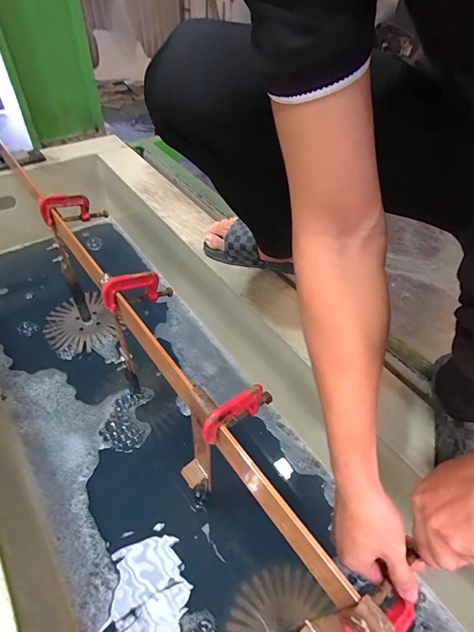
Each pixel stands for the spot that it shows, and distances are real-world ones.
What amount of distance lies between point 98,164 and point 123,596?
111.2 centimetres

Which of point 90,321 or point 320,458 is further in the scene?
point 90,321

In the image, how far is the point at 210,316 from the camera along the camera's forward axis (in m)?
1.05

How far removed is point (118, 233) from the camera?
126.5cm

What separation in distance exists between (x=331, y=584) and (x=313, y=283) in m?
0.29

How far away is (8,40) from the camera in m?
1.22

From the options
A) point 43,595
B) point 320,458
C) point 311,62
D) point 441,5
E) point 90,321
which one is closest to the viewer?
point 311,62

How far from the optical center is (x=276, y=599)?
0.62 metres

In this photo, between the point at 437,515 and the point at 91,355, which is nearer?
the point at 437,515

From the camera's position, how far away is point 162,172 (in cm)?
109.4

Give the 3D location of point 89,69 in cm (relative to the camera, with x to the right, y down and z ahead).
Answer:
(-58.0, -96.8, 142.2)

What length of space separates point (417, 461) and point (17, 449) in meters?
0.71

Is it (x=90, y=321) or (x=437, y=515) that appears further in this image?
(x=90, y=321)

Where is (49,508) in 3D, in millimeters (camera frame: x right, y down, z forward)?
(-333, 341, 643)

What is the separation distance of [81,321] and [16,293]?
12.63 inches

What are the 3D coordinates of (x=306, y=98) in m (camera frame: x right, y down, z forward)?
(0.045, -0.140, 0.233)

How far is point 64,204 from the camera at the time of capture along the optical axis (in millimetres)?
718

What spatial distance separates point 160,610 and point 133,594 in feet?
0.17

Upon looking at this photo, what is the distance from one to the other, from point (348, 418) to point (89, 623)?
54.5 cm

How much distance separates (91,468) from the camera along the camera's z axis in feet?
2.30

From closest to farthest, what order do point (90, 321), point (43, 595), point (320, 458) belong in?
point (43, 595), point (320, 458), point (90, 321)

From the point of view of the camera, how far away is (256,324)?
106.5 cm

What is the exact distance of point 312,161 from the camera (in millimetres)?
254
